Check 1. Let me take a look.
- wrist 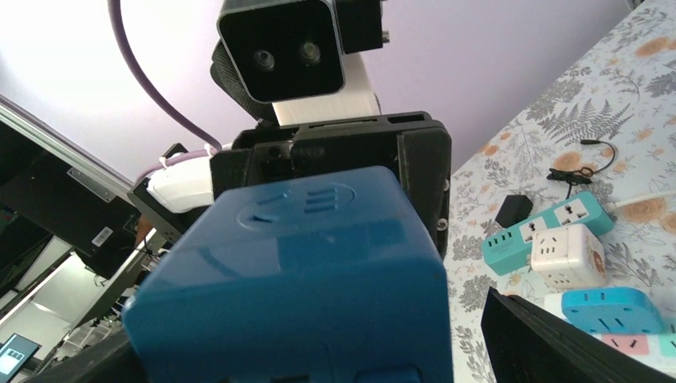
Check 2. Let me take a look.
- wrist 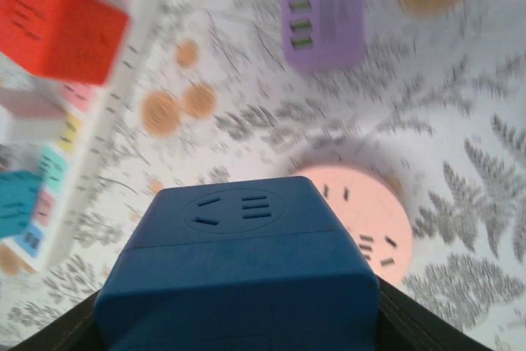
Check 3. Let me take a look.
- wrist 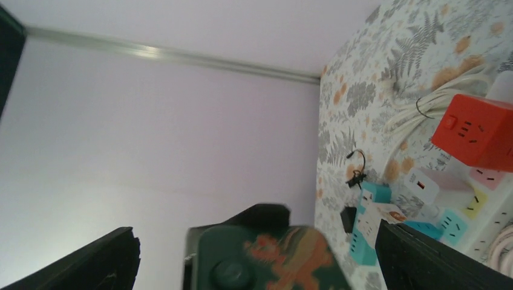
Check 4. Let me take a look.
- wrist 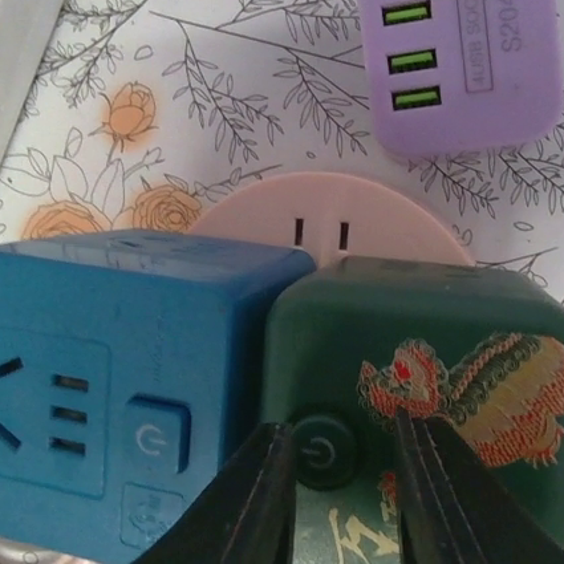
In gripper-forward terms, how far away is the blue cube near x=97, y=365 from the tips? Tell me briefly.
Estimated 0.013 meters.
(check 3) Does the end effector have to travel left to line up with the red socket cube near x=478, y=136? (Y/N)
N.
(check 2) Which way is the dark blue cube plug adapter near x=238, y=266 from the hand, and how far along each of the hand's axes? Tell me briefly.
0.002 meters left, 0.025 meters up and 0.017 meters back, gripper frame.
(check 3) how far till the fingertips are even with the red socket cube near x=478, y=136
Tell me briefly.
Roughly 0.158 meters.
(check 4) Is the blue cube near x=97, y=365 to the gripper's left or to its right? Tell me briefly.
Left, I think.
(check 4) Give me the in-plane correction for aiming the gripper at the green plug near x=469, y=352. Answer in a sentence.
That's 0.018 meters right and 0.016 meters up.
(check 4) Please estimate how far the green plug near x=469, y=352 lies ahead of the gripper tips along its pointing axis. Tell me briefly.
0.006 meters or so.
